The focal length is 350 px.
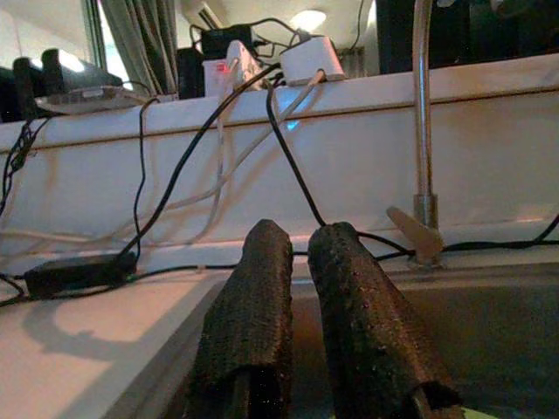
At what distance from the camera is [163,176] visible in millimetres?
481

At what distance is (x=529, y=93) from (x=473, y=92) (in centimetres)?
7.3

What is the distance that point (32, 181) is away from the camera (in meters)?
0.515

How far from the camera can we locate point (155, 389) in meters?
0.239

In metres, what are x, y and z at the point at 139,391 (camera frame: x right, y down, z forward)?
(-0.096, 0.127, 0.239)

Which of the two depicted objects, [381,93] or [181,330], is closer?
[181,330]

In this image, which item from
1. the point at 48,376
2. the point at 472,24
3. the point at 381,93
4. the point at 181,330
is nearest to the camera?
the point at 48,376

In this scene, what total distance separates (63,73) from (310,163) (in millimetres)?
401

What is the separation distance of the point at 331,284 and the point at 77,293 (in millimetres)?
459

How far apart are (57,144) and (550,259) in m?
0.656

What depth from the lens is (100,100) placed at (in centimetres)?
43.7

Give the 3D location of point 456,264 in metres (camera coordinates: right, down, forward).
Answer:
(0.212, 0.069, 0.417)

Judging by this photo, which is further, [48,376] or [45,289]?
[45,289]

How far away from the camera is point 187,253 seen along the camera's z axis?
49.5cm

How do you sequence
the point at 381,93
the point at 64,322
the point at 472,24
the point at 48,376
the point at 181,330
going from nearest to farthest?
the point at 48,376 → the point at 181,330 → the point at 64,322 → the point at 381,93 → the point at 472,24

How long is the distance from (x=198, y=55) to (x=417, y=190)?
1.193 ft

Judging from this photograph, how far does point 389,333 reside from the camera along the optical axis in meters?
0.060

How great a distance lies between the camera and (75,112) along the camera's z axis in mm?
466

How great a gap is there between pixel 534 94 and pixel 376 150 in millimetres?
197

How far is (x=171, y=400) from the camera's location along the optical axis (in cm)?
24.0

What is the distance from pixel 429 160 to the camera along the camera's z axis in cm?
39.9

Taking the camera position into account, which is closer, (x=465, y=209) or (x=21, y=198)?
(x=465, y=209)

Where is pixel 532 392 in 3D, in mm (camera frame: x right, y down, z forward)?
(270, 198, 372)
